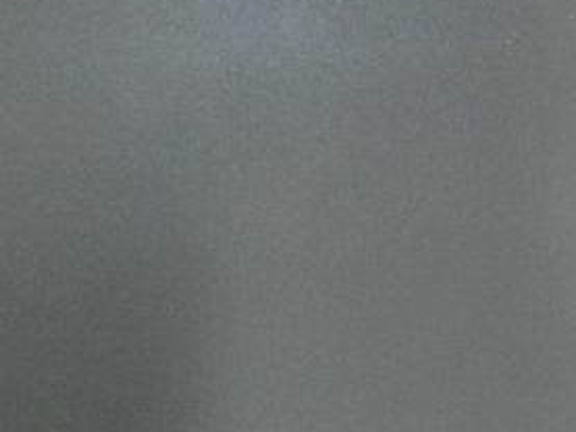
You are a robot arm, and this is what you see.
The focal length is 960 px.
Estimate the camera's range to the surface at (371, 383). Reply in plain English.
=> From the viewpoint of this photo, the surface at (371, 383) is 399 mm away.
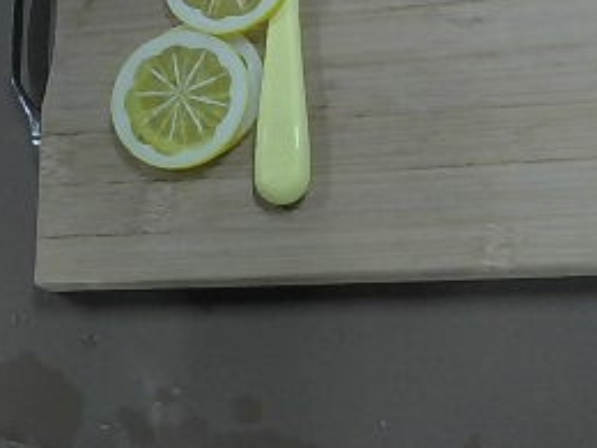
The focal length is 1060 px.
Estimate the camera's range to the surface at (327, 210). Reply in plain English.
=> From the viewpoint of this photo, the surface at (327, 210) is 420 mm away.
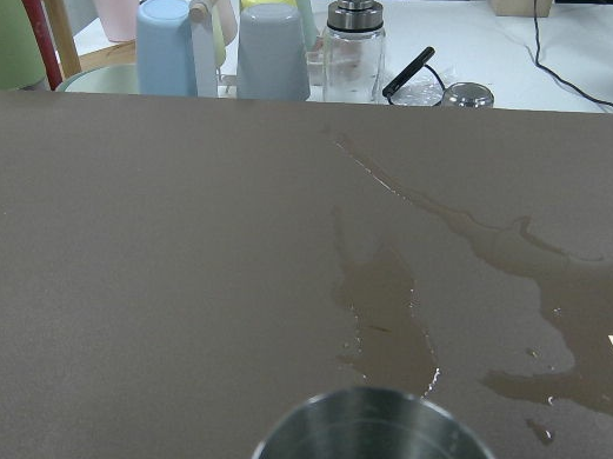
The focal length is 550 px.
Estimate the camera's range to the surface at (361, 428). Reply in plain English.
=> From the viewpoint of this photo, the surface at (361, 428) is 119 mm away.
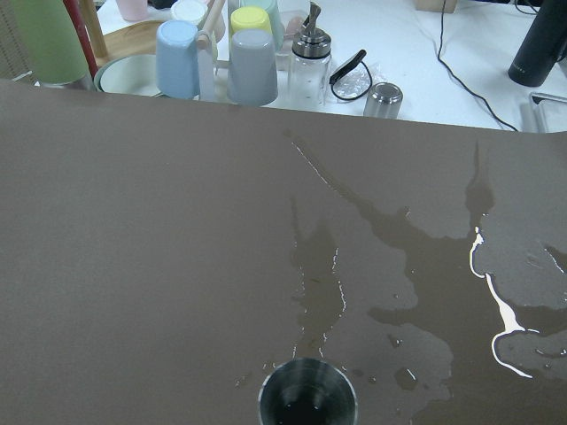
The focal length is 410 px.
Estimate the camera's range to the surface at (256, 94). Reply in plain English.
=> From the viewpoint of this photo, the surface at (256, 94) is 565 mm away.
